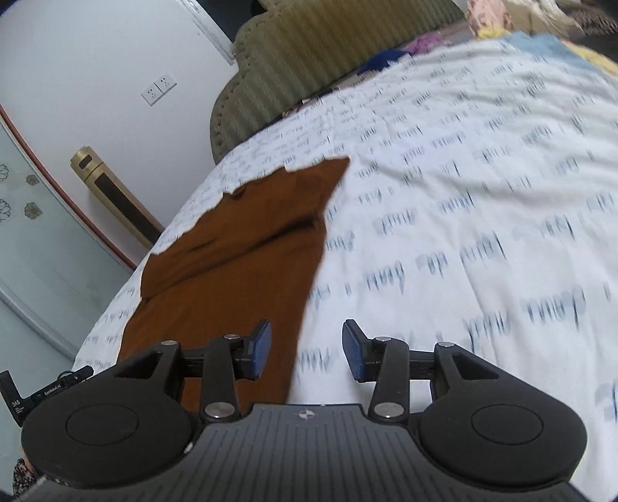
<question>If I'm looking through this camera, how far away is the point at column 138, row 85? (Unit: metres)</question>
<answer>1.066</answer>
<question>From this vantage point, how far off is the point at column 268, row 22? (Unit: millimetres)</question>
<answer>1086</answer>
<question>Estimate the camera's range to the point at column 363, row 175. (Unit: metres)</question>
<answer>0.362</answer>
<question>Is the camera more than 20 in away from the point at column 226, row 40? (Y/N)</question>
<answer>Y</answer>
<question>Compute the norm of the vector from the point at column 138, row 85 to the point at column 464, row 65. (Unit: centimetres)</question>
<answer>140.6</answer>
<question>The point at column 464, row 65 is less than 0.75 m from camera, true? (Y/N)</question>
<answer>Y</answer>
